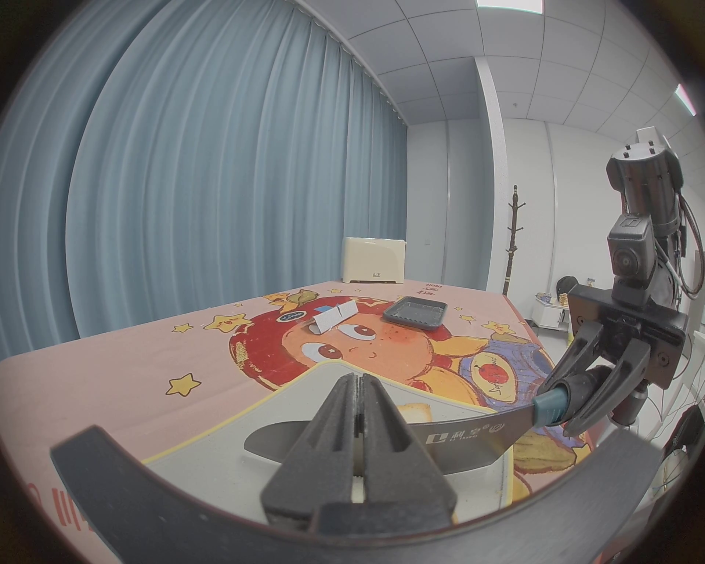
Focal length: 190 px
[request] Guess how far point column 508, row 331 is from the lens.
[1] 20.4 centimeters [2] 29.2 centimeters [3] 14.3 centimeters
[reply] [2] 29.2 centimeters
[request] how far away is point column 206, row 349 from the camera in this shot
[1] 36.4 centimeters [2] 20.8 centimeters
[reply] [2] 20.8 centimeters
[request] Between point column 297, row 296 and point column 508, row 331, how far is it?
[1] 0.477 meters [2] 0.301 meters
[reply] [1] 0.477 meters
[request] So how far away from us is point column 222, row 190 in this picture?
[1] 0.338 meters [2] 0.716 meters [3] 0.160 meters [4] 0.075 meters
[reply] [2] 0.716 meters
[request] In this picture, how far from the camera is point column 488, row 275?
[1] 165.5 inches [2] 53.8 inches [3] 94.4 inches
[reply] [2] 53.8 inches
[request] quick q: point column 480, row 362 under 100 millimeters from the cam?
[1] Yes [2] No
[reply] [2] No
